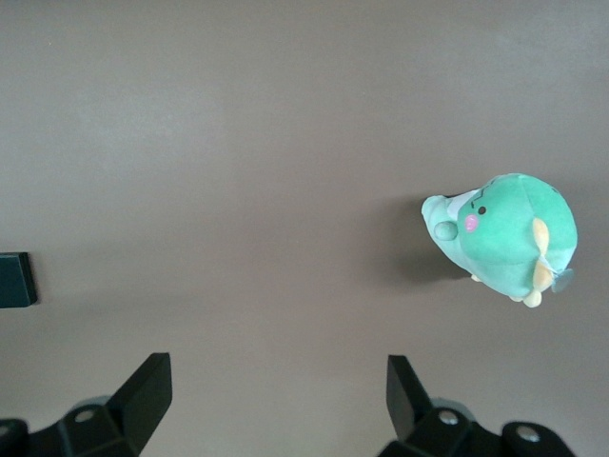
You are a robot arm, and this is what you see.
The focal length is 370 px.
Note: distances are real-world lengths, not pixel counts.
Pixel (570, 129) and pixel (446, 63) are 7 inches apart.
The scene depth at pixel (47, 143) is 20 inches.
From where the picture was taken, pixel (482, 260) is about 14 inches away.
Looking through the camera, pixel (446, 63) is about 18 inches away.
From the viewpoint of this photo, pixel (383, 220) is 20 inches away.
